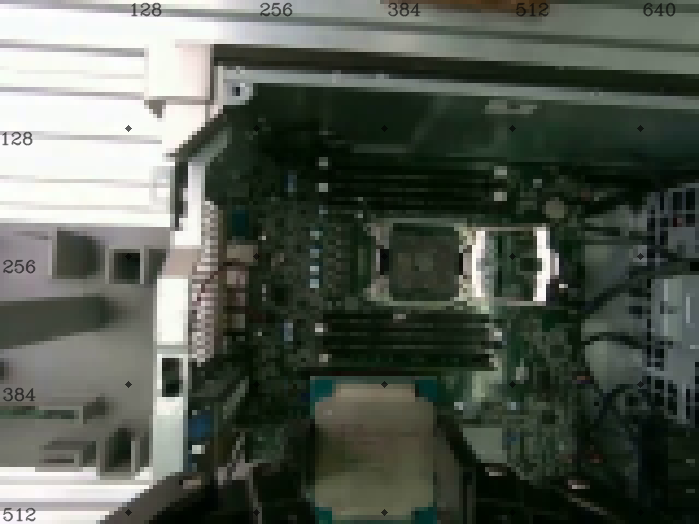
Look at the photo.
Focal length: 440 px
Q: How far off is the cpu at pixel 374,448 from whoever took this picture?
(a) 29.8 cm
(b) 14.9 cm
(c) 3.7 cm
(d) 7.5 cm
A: (b)
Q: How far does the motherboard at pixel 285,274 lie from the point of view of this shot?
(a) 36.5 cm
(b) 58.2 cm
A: (a)
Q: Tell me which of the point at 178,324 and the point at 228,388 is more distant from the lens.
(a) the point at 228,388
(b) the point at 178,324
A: (a)
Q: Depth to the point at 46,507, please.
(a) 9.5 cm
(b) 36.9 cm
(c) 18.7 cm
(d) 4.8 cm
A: (b)
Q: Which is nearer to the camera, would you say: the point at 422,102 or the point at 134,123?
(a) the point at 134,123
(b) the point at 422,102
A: (b)
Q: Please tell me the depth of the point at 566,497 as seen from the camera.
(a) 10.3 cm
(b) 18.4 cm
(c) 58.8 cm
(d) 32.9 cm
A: (a)
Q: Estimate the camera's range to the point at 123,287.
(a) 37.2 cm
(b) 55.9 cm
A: (a)
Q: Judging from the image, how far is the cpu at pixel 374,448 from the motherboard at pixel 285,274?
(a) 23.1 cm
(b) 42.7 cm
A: (a)
